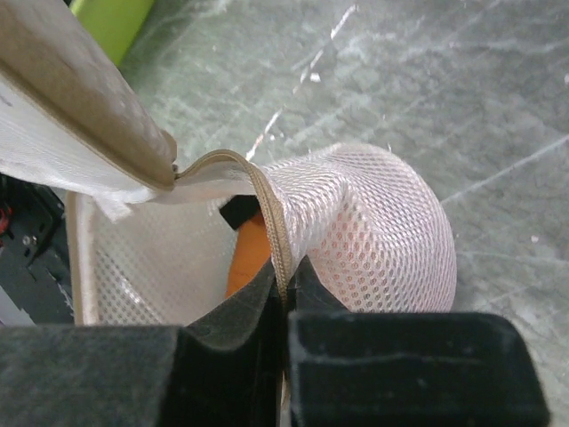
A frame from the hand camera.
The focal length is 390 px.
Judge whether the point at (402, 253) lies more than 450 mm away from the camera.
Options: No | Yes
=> No
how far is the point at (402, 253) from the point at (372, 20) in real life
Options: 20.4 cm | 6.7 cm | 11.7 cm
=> 20.4 cm
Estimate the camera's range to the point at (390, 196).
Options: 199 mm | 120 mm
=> 199 mm
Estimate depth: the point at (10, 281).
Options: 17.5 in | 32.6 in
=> 17.5 in
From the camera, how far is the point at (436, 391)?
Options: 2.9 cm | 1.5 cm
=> 2.9 cm
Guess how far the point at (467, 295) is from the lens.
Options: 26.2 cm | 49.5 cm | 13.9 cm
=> 26.2 cm
